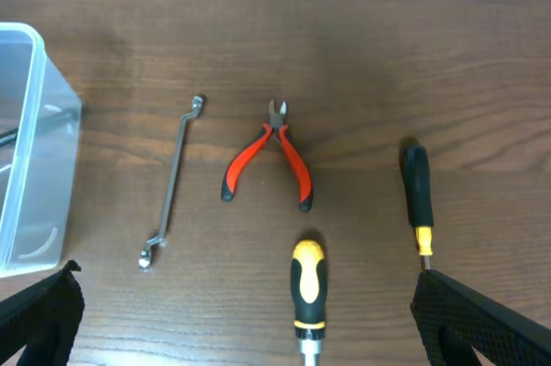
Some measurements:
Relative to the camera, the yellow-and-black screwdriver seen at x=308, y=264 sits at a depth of 27 centimeters.
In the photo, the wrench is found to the left of the gripper.
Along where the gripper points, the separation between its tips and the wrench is 18 centimeters.
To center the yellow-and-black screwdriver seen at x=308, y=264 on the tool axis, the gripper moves 5 centimeters to the right and 11 centimeters down.
